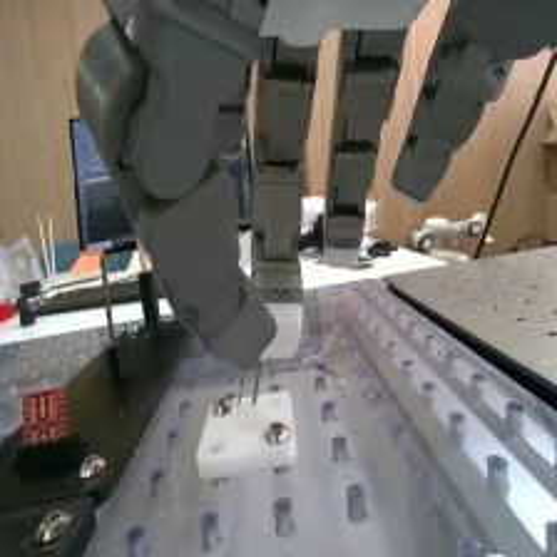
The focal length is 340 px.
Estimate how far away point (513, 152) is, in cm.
36.5
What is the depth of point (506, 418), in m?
0.136
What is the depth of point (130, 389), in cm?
19.7
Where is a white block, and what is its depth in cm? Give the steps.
Position in the image: (230, 451)
Edge pixels: (202, 430), (292, 411)
Size in pixels = sqrt((292 - 202)^2 + (430 - 411)^2) = 92 px
Real size: about 3.9 cm
Depth = focal length * real size / size in pixels = 340 * 3.9 / 92 = 14.4 cm
